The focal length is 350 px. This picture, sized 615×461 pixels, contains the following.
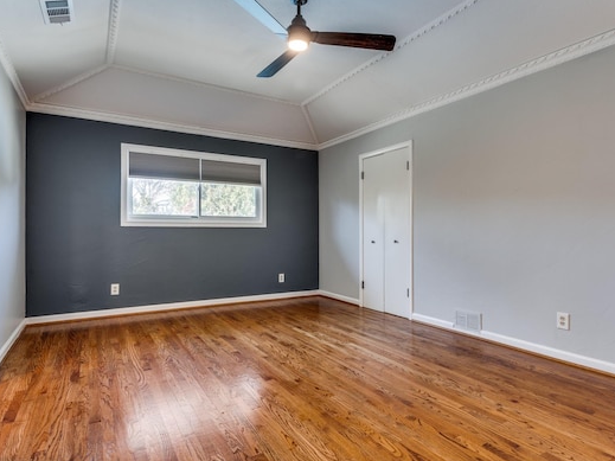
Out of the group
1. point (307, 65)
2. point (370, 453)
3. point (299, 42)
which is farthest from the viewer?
point (307, 65)

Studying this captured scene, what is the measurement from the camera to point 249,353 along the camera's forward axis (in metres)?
2.90

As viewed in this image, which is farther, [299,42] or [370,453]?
[299,42]

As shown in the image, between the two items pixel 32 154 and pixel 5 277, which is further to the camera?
pixel 32 154

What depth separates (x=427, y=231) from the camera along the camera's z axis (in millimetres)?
3774

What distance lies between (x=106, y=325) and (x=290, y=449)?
117 inches

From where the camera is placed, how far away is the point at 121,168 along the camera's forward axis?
13.7ft

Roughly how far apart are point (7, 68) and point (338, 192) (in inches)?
148

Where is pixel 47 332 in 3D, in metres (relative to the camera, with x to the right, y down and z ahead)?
(-2.55, 1.00, 3.48)

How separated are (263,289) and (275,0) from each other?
3579 mm

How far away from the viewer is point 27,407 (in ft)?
6.59

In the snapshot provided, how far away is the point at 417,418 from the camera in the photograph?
187 centimetres

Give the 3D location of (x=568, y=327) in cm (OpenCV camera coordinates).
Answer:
(199, 74, 267)

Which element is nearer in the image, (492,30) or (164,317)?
(492,30)

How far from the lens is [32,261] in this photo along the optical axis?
3732 mm

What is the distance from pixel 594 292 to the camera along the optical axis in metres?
2.53

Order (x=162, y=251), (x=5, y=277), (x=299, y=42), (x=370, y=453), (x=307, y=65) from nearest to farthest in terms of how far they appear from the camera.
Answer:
1. (x=370, y=453)
2. (x=299, y=42)
3. (x=5, y=277)
4. (x=307, y=65)
5. (x=162, y=251)

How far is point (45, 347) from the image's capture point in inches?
119

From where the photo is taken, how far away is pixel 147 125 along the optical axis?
433 cm

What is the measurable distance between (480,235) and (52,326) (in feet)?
14.4

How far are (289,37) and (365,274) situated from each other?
3.09 meters

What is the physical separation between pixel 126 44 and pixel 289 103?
2.07 meters

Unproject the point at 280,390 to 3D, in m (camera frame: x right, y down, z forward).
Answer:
(-0.17, 1.01, 2.22)
